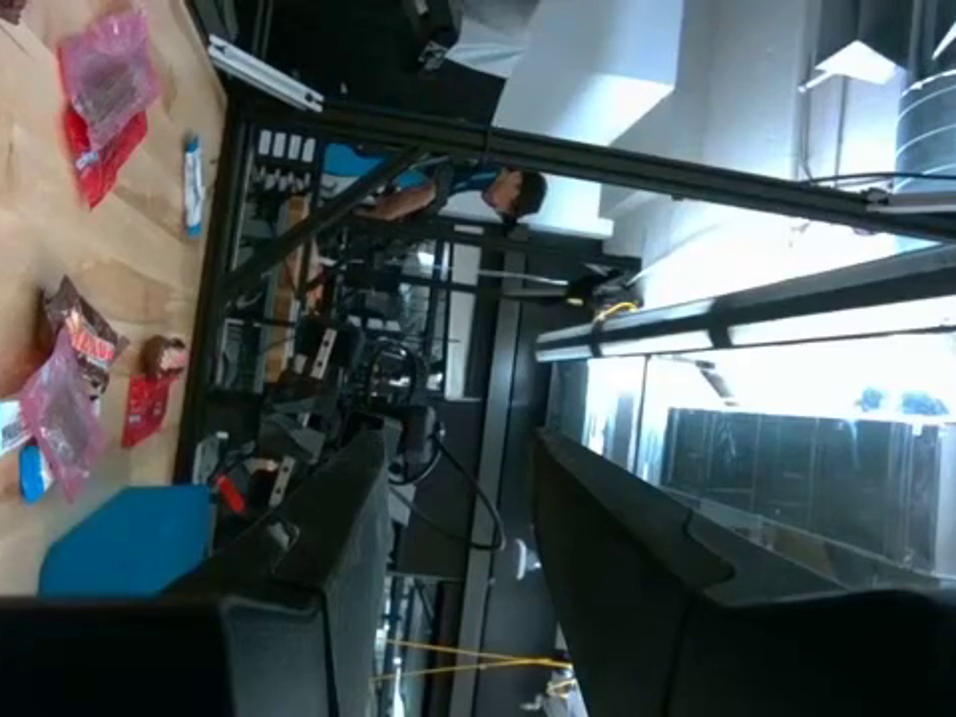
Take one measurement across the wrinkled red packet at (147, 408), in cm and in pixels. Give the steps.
Physical size ≈ 5.7 cm
Edge pixels: (143, 441), (151, 378)
Size in the image = √((151 - 143)² + (441 - 378)²) = 64 px
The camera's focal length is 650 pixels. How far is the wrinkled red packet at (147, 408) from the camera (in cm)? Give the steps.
Distance from the camera = focal length × physical size / size in the image = 650 × 5.7 / 64 = 57.9 cm
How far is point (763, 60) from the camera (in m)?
2.648
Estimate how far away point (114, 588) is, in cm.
41.3
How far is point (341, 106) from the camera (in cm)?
73.4
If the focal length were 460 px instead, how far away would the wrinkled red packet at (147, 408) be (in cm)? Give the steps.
Distance from the camera = focal length × physical size / size in the image = 460 × 5.7 / 64 = 41.0 cm
